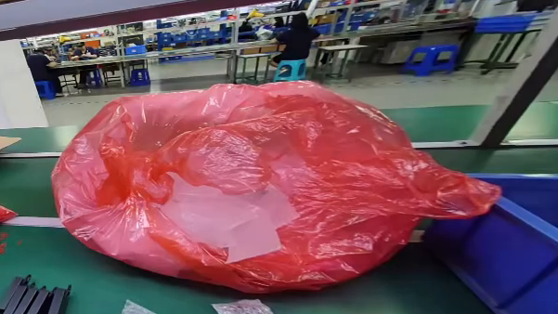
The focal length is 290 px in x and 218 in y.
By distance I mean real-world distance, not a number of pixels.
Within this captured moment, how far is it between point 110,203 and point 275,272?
0.28 metres

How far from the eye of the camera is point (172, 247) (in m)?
0.45

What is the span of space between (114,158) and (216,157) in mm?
152

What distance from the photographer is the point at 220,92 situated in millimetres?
838

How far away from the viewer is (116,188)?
44.1cm

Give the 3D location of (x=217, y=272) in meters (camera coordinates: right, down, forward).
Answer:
(-0.075, 0.226, 0.454)

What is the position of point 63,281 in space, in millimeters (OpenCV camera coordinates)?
(-324, 294, 407)

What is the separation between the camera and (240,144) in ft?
1.54

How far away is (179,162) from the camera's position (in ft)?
1.63

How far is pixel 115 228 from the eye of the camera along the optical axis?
43.2cm

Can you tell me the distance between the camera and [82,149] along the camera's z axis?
21.82 inches

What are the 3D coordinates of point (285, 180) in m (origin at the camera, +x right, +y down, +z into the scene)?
(0.011, 0.052, 0.573)

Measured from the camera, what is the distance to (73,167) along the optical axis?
53.6cm

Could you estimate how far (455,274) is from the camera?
66.4 cm
